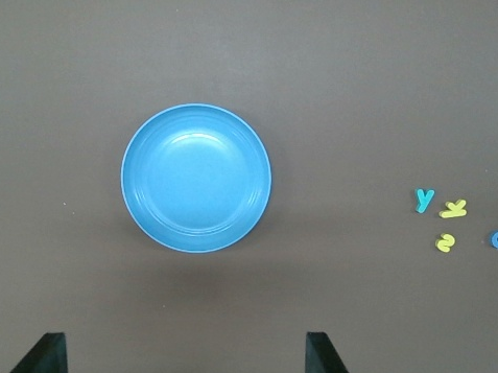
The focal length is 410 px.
Tell me if the blue plate seen at [194, 165] would slide into a 8.5 cm opening without touching the sides. Answer yes or no.

no

Find the distance between the blue plate seen at [194, 165] and the camera. Report lengths in centimeters.

54.6 cm

